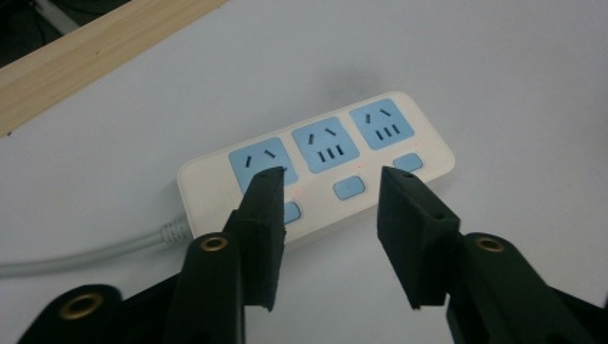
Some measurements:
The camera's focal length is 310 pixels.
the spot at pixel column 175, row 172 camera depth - 0.219 m
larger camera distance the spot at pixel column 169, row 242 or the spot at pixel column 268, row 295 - The spot at pixel column 169, row 242
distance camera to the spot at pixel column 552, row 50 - 0.291 m
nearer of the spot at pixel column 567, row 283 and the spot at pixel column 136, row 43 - The spot at pixel column 567, row 283
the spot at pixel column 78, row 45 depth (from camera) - 0.292 m
